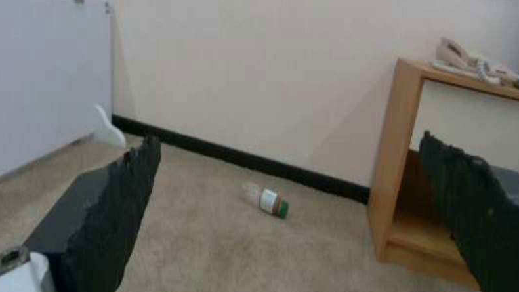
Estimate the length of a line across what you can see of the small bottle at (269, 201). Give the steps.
Physical span ≈ 17.5 cm
Endpoints: (243, 188), (287, 210)
Apparent span = √((287 - 243)² + (210 - 188)²) = 49 px
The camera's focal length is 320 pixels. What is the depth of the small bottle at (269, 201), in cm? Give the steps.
Depth = focal length × physical span / apparent span = 320 × 17.5 / 49 = 114.3 cm
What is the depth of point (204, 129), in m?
1.312
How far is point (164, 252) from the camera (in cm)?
81.7
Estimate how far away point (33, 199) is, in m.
0.883
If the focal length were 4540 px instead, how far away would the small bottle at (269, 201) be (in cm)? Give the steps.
Depth = focal length × physical span / apparent span = 4540 × 17.5 / 49 = 1621.4 cm
